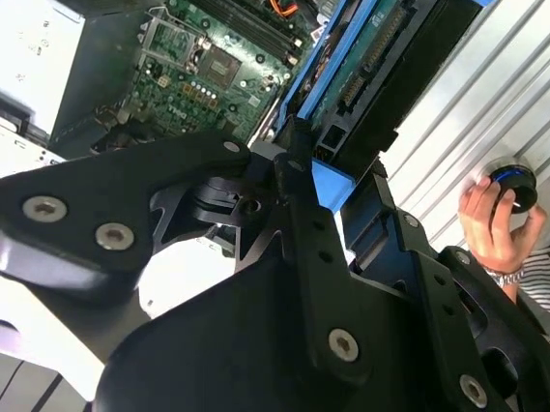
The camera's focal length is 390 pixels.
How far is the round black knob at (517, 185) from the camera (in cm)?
49.3
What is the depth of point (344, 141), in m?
0.134
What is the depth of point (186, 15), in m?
0.449
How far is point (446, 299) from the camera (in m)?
0.086
